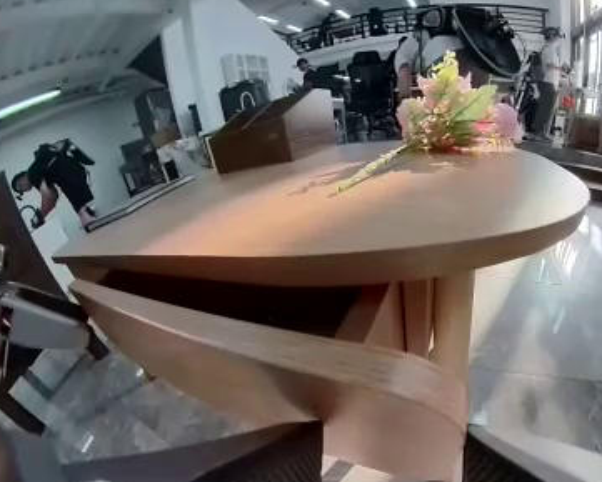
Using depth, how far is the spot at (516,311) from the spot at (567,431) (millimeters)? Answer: About 368 millimeters
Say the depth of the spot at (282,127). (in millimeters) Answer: About 406 millimeters
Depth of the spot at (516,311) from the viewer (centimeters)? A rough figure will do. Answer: About 50 centimeters
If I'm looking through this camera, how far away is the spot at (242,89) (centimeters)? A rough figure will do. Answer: About 319 centimeters
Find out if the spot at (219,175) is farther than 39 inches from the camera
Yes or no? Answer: No
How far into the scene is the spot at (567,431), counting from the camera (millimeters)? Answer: About 190 millimeters
